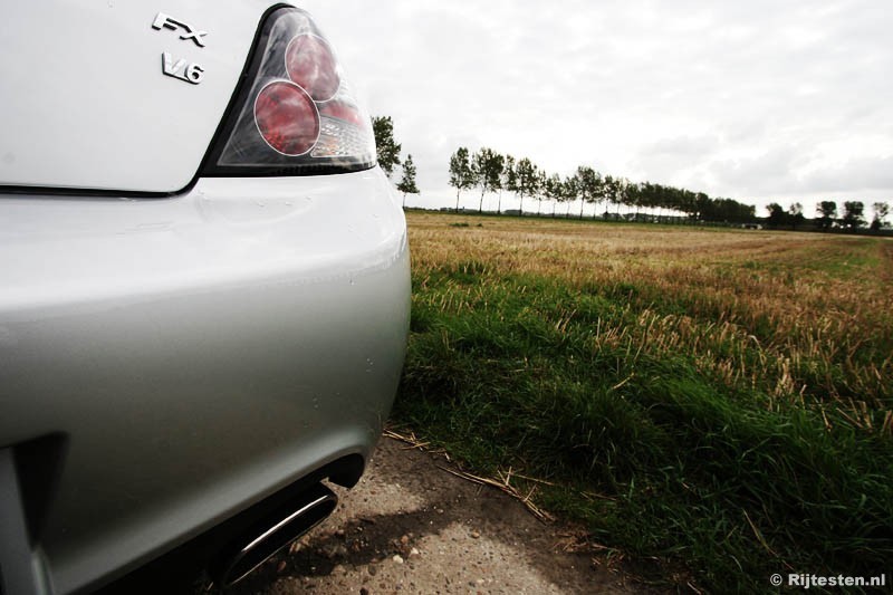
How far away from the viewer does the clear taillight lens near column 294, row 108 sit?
112.6 cm
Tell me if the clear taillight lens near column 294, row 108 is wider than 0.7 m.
no
